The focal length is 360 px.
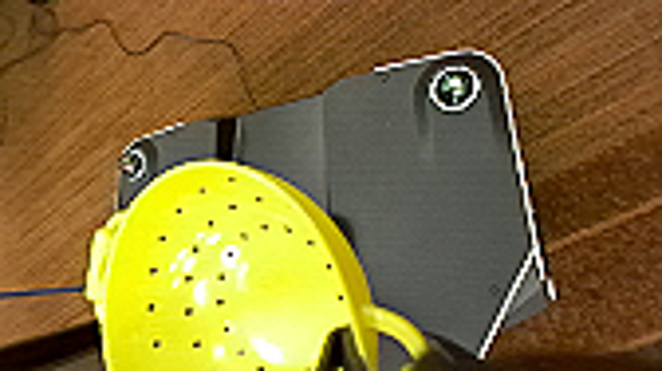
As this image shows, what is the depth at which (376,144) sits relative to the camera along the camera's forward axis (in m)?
0.460

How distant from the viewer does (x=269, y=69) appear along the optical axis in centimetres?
85.3

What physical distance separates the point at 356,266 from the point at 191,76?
3.049 feet

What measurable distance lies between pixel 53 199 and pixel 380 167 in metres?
1.140

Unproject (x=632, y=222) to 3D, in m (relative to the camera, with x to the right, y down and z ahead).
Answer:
(0.484, 0.061, 0.569)

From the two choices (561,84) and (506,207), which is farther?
(561,84)

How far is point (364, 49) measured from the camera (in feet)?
2.493

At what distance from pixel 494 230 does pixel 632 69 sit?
42.6 centimetres

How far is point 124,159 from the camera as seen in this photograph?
64.8 cm

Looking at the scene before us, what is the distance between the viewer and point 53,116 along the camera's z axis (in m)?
1.111

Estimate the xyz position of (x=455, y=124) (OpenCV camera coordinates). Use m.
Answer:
(0.148, -0.072, 0.423)

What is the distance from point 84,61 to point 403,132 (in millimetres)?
1080

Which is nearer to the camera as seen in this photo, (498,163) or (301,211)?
(301,211)

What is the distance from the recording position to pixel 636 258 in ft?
1.848

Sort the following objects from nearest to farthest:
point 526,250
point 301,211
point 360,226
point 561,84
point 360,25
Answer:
point 301,211, point 526,250, point 360,226, point 561,84, point 360,25

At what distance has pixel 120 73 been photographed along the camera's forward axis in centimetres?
101.6

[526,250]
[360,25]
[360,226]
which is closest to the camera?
[526,250]

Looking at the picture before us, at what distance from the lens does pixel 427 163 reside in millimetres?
429

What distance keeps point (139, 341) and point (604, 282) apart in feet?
2.221

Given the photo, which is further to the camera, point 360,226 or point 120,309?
point 360,226

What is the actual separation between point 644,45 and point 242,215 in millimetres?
704

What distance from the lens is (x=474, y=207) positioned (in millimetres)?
398

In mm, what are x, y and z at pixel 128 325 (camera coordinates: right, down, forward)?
(-92, 64, 162)
